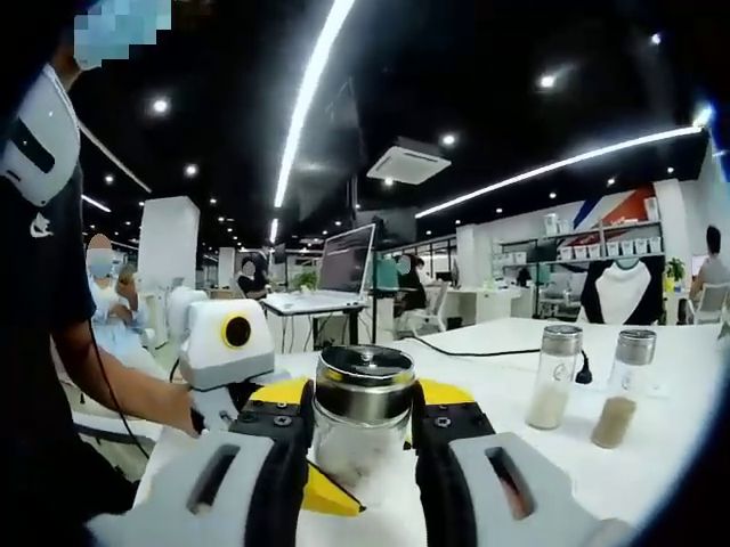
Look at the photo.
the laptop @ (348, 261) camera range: 0.81m.
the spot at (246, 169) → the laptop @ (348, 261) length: 3.49m.
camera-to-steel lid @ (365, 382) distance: 0.09m.
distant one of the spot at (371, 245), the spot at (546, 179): The spot at (546, 179).
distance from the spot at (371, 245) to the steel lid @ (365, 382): 0.65m.
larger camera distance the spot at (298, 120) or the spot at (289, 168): The spot at (289, 168).
